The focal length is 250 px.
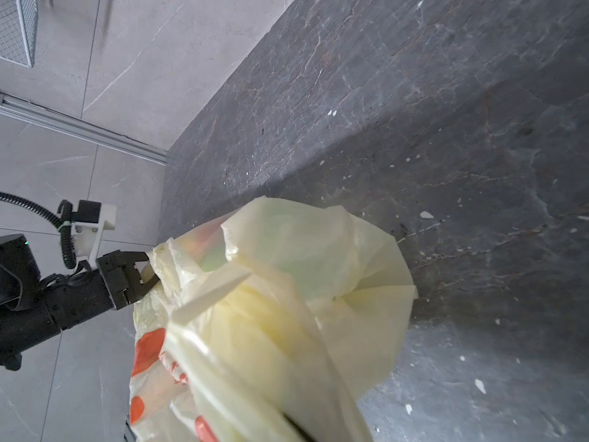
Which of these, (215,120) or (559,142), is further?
(215,120)

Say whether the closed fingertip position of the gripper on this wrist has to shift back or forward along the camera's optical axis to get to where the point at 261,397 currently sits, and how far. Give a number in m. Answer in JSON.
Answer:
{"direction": "back", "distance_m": 0.027}

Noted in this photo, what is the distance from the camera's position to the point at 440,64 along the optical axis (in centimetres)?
20.6

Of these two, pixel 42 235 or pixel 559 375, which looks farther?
pixel 42 235

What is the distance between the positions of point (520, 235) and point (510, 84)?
0.308 feet

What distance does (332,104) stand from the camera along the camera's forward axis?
283mm

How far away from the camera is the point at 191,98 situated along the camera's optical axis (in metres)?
0.59

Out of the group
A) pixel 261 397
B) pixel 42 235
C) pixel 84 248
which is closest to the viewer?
pixel 261 397

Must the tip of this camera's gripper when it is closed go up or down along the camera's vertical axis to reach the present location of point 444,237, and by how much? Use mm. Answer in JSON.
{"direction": "up", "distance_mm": 39}

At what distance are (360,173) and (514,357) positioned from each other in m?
0.16

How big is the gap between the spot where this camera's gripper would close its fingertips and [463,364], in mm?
140

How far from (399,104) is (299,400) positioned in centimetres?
23.1

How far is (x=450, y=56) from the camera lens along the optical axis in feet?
0.66

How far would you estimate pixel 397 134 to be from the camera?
22.3 centimetres

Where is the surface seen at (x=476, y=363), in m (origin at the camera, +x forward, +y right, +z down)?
(0.162, 0.112, 0.083)

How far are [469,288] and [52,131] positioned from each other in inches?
37.27

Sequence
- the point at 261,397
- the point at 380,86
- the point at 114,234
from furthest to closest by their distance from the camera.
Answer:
the point at 114,234 > the point at 380,86 > the point at 261,397

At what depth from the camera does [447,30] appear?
0.679ft

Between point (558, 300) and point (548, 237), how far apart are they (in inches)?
1.25

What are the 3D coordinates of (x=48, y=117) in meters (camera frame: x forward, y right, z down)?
(0.616, -0.658, -0.260)

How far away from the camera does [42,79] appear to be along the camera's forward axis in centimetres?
52.5

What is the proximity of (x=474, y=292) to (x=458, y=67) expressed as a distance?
0.507ft

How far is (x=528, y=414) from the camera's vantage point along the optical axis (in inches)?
5.64

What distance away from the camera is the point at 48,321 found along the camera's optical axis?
26.4 centimetres

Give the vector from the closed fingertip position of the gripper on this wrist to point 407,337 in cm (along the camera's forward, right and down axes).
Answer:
(9.7, 9.1, 3.2)

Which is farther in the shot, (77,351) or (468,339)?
(77,351)

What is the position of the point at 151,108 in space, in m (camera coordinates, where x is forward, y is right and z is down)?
(0.622, -0.375, -0.274)
